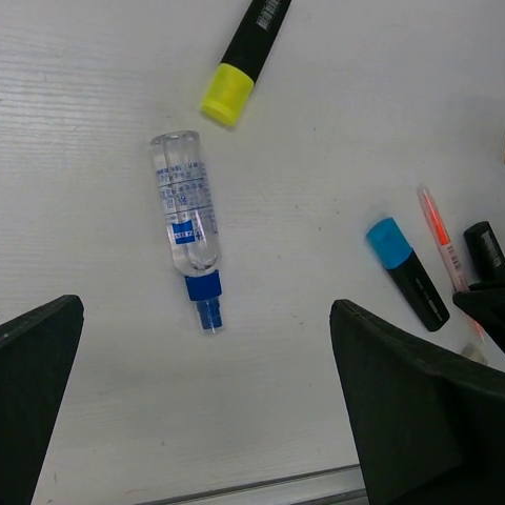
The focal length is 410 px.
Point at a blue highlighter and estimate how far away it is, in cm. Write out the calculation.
Pixel: (402, 263)
Edge pixels: (396, 283), (422, 267)
Apparent span = sqrt((422 - 396)^2 + (283 - 267)^2) = 31 px
True span: about 2.4 cm
Depth = focal length * true span / apparent span = 410 * 2.4 / 31 = 31.7 cm
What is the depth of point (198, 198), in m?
0.253
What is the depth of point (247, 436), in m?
0.304
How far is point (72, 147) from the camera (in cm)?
25.6
